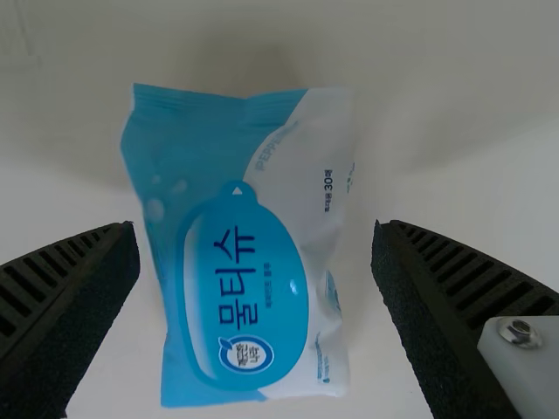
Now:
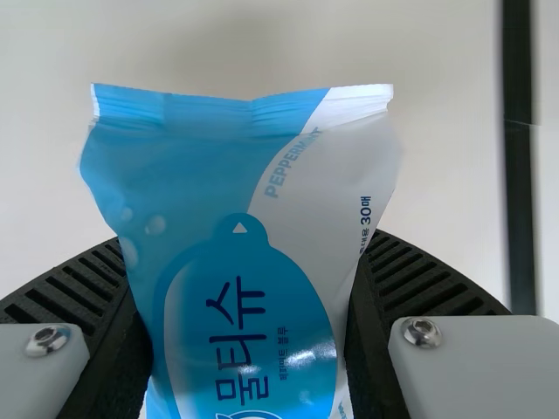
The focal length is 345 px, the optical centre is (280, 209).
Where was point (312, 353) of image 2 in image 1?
moved
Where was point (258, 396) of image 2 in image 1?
moved
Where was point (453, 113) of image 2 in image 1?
out of view
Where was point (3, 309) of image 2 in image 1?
on the gripper
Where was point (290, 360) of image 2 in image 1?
moved
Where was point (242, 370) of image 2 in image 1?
moved
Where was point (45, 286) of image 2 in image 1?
on the gripper
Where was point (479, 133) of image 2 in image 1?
out of view
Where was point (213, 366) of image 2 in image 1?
moved
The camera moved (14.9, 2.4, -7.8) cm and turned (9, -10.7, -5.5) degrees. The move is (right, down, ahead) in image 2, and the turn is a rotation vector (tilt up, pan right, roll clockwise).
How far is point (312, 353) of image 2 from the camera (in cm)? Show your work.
In image 1: it moved, so can't triangulate
Depth ≈ 8.3 cm
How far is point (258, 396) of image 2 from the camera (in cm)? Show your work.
In image 1: it moved, so can't triangulate
Depth ≈ 8.3 cm
